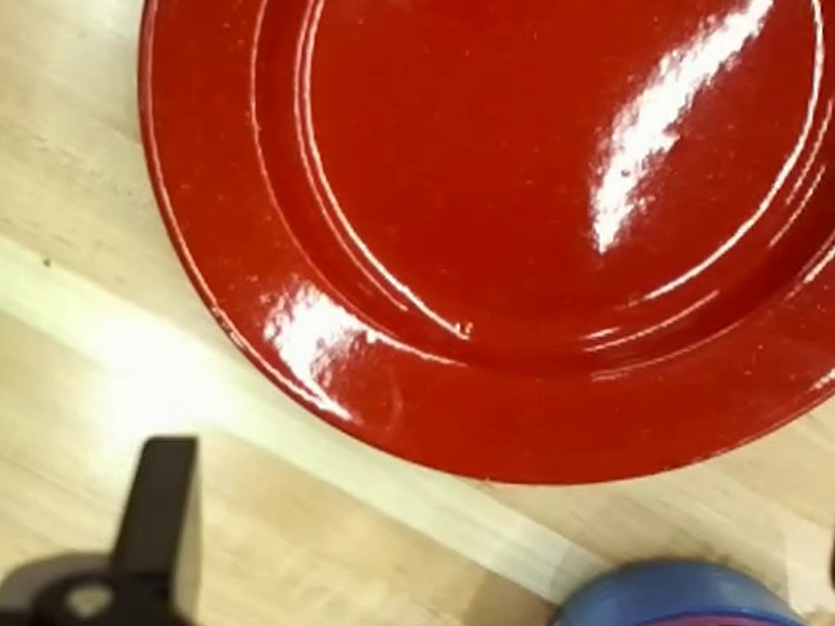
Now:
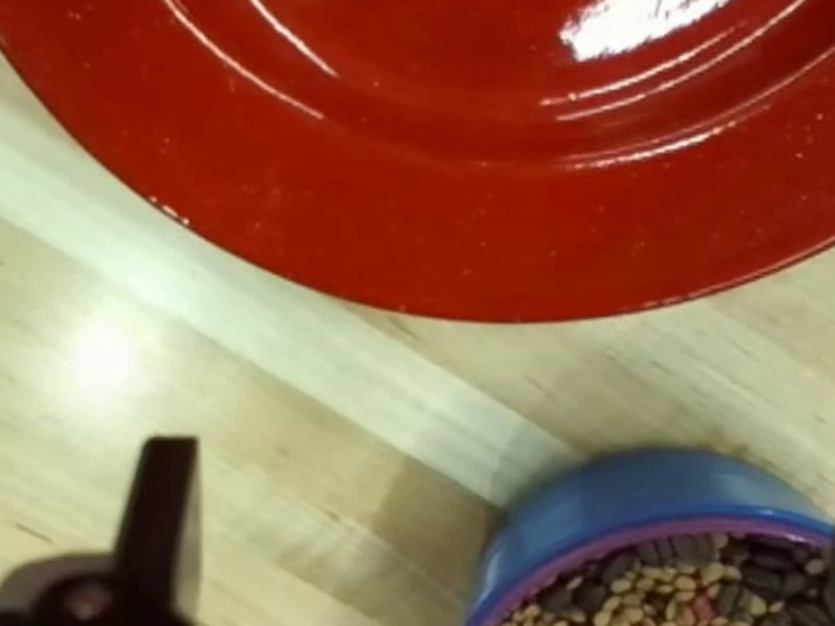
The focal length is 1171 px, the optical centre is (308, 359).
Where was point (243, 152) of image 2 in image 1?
[376, 379]
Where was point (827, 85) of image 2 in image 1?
[764, 326]
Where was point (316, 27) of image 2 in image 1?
[422, 294]
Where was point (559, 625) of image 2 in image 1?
out of view
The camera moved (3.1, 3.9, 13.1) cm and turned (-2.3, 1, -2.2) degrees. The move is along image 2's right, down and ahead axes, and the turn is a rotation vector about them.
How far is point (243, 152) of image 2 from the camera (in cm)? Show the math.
In image 1: (376, 379)
Lens distortion: small
Corrected for the turn = (376, 379) rotated by (2.3, -1, 2.2) degrees = (356, 334)
Shift in y = 334 − 152 = 182 px
Pixels from centre = 334 − 359 = -25 px
Depth = (focal length × move down − pixels from centre × move ahead) ÷ shift = (1171 × 3.9 − (-25) × 13.1) ÷ 182 = (4566.9 − (-327.5)) ÷ 182 = 4894.4 ÷ 182 = 26.9 cm
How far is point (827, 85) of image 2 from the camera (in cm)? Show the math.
In image 1: (764, 326)
Lens distortion: small
Corrected for the turn = (764, 326) rotated by (2.3, -1, 2.2) degrees = (743, 296)
Shift in y = 296 − 85 = 211 px
Pixels from centre = 296 − 359 = -63 px
Depth = (focal length × move down − pixels from centre × move ahead) ÷ shift = (1171 × 3.9 − (-63) × 13.1) ÷ 211 = (4566.9 − (-825.3)) ÷ 211 = 5392.2 ÷ 211 = 25.6 cm
